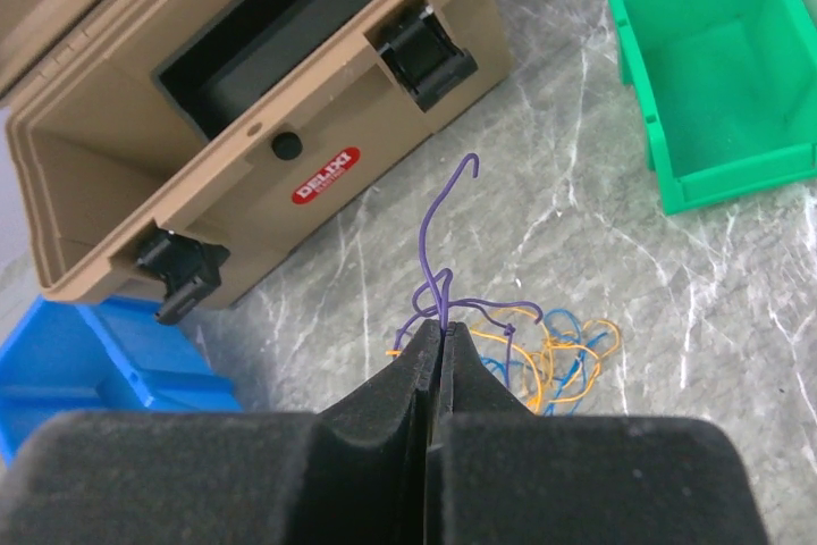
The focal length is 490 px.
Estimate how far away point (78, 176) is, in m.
0.49
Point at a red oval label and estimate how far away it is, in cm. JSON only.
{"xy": [345, 159], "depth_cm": 45.5}
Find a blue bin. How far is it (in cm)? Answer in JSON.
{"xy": [91, 358], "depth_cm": 55.5}
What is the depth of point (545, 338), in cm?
42.0
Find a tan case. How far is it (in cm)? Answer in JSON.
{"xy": [127, 181], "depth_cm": 54.1}
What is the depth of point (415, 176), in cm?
50.5
